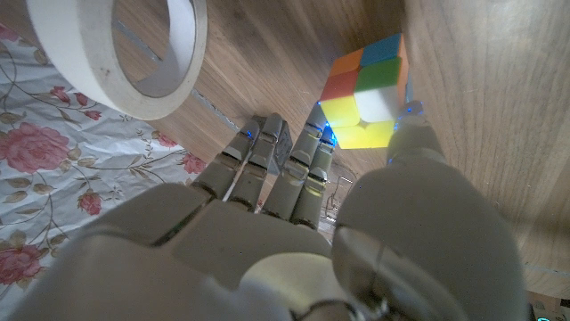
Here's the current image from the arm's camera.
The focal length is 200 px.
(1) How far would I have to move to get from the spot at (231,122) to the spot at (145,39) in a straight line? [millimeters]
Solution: about 136 millimeters
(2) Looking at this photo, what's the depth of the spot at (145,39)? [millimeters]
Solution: about 231 millimeters
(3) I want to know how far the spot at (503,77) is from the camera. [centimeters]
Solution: about 13.8 centimeters
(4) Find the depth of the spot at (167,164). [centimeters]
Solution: about 49.3 centimeters
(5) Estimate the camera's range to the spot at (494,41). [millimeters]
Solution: about 124 millimeters
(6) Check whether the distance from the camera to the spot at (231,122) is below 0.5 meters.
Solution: yep
